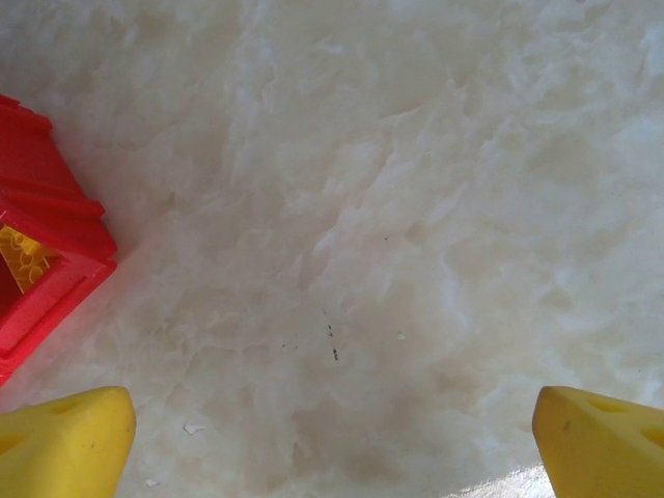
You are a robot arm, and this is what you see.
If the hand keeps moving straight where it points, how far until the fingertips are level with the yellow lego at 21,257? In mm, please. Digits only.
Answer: 192
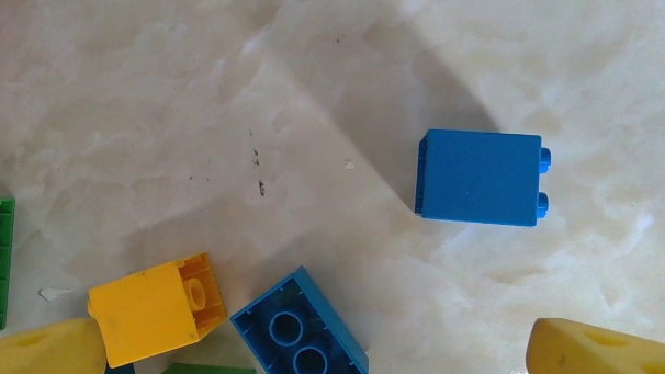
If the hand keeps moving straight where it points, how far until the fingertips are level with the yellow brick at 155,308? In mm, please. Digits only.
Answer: 57
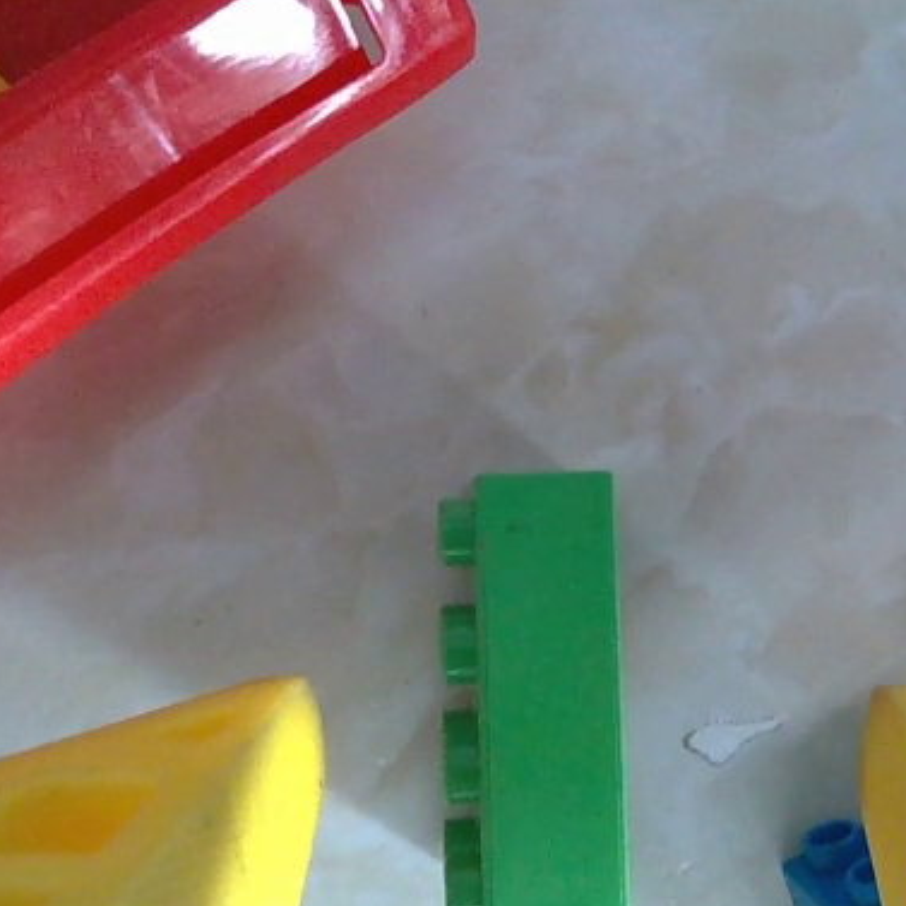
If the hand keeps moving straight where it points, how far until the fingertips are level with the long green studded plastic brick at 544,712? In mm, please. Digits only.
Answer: 23
